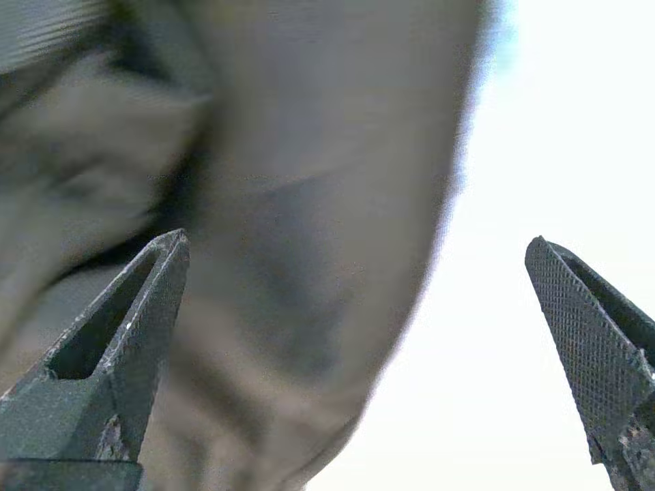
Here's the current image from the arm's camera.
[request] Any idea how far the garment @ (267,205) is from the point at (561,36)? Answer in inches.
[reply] 4.6
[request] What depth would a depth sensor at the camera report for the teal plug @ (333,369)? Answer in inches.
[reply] No teal plug in view
